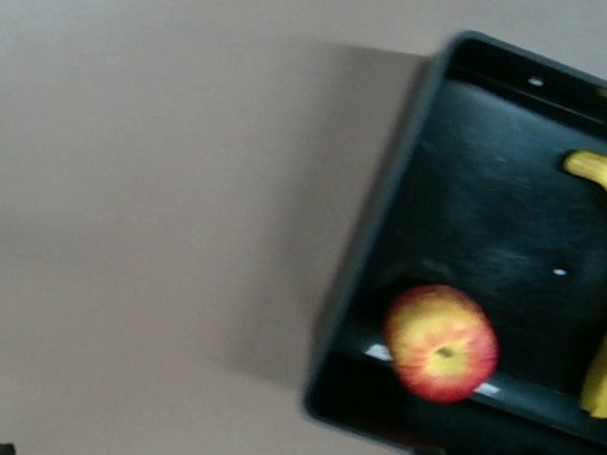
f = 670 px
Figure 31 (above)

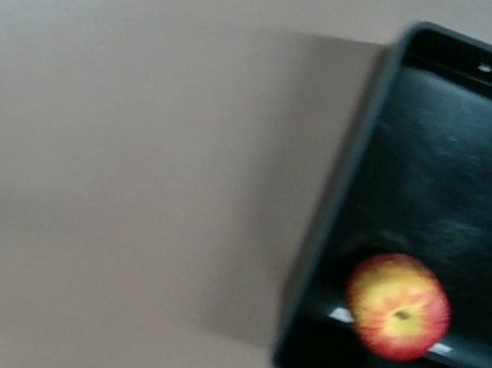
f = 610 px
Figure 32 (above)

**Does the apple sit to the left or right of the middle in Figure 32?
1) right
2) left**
1) right

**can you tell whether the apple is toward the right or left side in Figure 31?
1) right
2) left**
1) right

